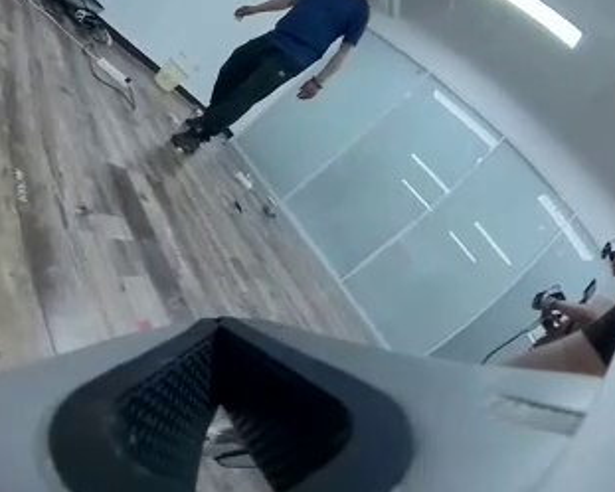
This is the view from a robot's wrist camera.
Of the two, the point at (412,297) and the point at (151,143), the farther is the point at (412,297).
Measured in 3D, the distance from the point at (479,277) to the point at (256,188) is 233 centimetres.
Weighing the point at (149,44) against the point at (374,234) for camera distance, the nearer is the point at (149,44).
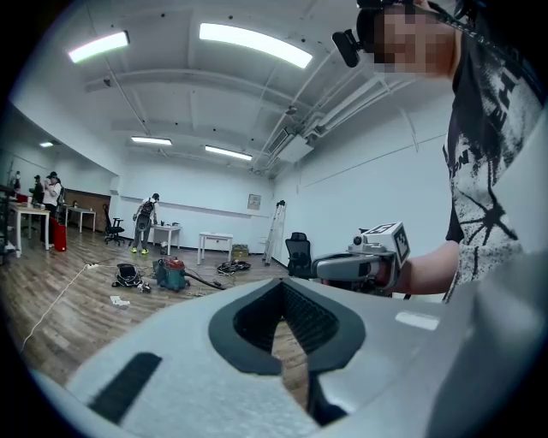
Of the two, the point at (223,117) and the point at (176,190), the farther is the point at (176,190).
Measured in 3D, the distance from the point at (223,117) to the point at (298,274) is 364 centimetres.
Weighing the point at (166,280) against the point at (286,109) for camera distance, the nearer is the point at (166,280).
